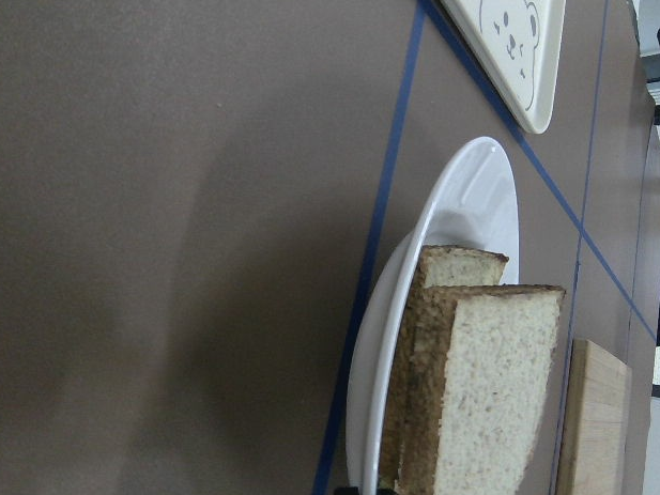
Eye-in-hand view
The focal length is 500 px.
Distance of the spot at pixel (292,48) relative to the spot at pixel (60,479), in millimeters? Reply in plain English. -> The Euclidean distance from the spot at pixel (60,479) to the spot at pixel (292,48) measures 166 mm.
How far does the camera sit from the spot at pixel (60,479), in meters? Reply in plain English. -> Seen from the camera, the spot at pixel (60,479) lies at a depth of 0.134 m.
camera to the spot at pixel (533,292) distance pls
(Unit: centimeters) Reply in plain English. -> The depth of the spot at pixel (533,292) is 21.5 cm.
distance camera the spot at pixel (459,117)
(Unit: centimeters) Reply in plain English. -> The camera is separated from the spot at pixel (459,117) by 31.5 cm.
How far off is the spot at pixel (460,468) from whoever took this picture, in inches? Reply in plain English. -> Relative to the camera, the spot at pixel (460,468) sits at a depth of 7.4 in.
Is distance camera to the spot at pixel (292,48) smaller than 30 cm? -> Yep.
